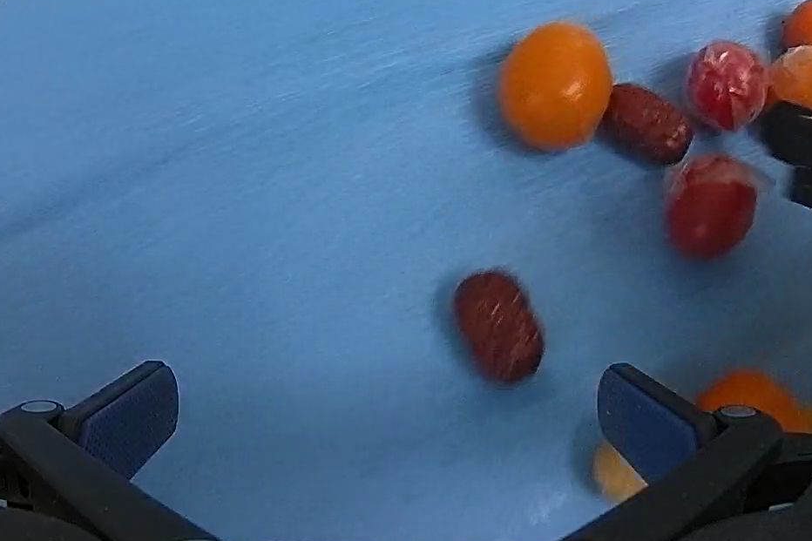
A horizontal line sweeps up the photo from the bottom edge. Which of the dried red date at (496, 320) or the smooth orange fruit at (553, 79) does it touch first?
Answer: the dried red date
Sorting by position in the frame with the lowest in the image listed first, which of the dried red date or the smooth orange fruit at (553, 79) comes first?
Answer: the dried red date
